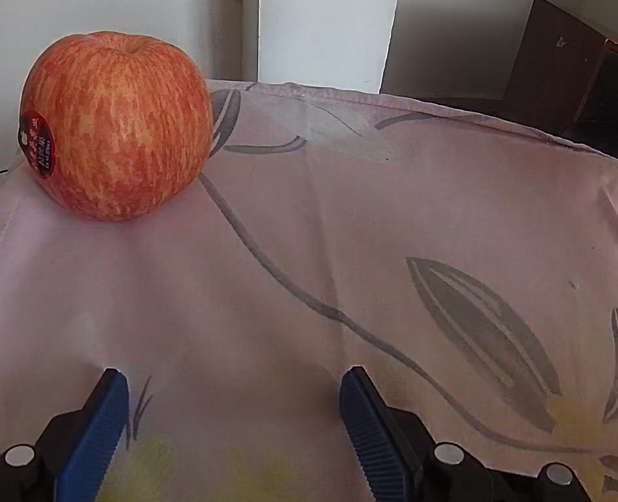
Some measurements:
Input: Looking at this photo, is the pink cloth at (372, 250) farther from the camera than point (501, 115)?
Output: nope
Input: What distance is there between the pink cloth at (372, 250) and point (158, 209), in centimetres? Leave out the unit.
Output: 9.2
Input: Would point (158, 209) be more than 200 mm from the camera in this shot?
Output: nope
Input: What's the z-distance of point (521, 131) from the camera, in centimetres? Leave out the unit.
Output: 22.8
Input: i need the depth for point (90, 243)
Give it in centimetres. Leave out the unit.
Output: 14.7
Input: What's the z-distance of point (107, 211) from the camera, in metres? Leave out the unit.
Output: 0.139
